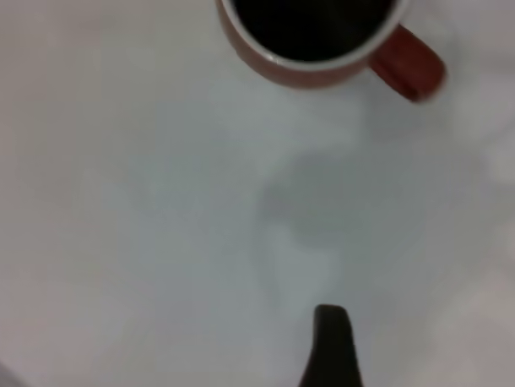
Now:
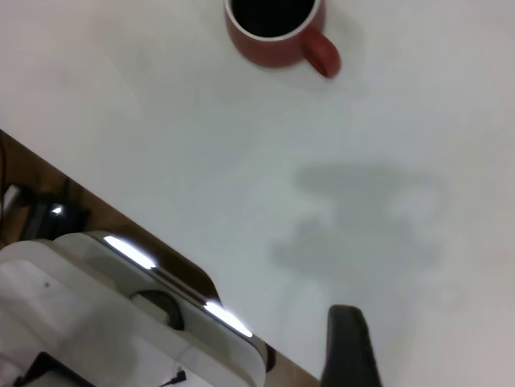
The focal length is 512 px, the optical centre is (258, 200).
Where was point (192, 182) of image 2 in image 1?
out of view
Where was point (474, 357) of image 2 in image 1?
out of view
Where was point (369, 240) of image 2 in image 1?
[188, 238]
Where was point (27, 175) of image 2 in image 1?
out of view
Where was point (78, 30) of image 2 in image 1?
out of view
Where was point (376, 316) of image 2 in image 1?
[182, 350]
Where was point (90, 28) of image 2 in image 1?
out of view
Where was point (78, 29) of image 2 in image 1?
out of view
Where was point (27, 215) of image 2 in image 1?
out of view
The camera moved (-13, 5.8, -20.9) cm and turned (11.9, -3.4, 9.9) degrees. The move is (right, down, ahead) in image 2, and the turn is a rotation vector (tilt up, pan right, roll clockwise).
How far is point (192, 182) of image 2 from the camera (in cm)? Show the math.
Same point in image 1: out of view, so can't triangulate
Depth ≈ 54.6 cm
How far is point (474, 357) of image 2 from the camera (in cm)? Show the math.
Same point in image 1: out of view, so can't triangulate
Depth ≈ 52.8 cm
